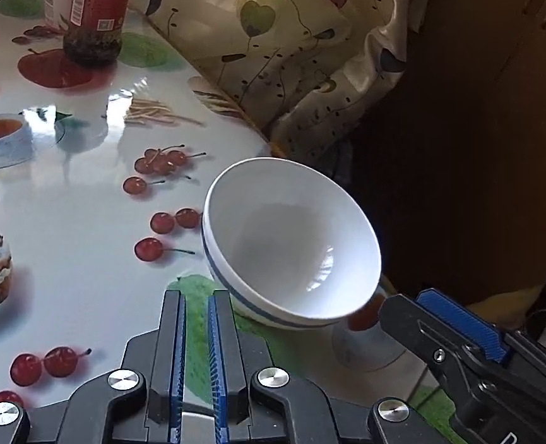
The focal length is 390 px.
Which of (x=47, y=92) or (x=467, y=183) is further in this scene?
(x=467, y=183)

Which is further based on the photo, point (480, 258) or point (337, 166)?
point (480, 258)

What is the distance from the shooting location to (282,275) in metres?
0.252

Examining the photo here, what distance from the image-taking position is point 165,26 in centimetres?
49.6

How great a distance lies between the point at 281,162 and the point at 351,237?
0.221 ft

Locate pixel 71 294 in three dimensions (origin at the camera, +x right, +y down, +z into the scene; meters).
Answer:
(-0.119, 0.045, 0.208)

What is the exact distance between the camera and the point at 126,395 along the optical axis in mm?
72

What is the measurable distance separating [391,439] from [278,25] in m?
0.530

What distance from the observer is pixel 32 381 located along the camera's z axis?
0.548 feet

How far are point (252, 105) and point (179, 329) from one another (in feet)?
1.621

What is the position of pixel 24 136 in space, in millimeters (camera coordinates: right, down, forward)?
(-197, -69, 260)

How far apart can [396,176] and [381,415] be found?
3.214 feet

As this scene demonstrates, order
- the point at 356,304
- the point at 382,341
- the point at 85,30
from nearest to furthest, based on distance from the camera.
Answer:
the point at 356,304
the point at 382,341
the point at 85,30

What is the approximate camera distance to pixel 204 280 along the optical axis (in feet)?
0.849

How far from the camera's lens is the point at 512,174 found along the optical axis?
2.604ft

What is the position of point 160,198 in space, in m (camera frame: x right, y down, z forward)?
(-0.085, -0.018, 0.285)

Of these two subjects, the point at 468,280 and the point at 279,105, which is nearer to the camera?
the point at 279,105

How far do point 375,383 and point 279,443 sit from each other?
0.225 metres

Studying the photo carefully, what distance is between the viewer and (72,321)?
7.82 inches

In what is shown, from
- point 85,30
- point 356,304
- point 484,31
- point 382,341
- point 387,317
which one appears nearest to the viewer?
point 387,317

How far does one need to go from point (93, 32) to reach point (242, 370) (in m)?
0.367

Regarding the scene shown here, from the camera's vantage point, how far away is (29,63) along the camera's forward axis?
1.039 ft

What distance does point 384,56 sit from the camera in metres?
0.555
